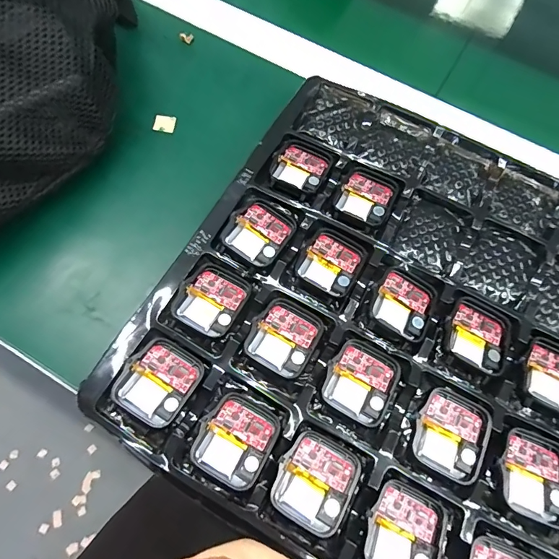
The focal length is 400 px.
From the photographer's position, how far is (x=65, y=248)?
10.57 inches

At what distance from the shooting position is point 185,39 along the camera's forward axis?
0.350 meters

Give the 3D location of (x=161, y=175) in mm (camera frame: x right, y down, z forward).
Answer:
(-87, -77, 297)

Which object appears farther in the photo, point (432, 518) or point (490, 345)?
point (490, 345)

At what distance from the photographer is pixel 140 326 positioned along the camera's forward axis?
230mm

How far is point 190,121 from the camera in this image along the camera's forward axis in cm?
32.7

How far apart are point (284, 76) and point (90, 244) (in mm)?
226

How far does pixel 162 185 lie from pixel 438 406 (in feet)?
0.766

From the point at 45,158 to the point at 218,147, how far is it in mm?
124

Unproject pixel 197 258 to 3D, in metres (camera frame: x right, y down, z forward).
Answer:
(-0.051, -0.013, 0.250)

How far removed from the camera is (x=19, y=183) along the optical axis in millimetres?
253

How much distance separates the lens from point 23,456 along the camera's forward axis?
2.740 ft

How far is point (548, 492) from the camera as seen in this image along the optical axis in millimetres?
208

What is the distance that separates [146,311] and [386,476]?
0.518ft

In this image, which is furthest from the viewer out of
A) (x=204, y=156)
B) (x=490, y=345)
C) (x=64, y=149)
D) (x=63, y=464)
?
(x=63, y=464)

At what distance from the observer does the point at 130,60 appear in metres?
0.334

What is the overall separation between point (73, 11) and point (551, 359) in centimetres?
36.5

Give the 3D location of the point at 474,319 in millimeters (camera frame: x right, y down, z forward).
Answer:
(118, 24, 243)

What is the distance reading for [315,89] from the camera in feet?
1.012

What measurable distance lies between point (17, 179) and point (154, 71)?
0.498 ft

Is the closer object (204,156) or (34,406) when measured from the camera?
(204,156)

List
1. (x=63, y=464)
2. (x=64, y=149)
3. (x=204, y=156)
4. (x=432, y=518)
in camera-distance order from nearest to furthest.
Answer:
(x=432, y=518) < (x=64, y=149) < (x=204, y=156) < (x=63, y=464)
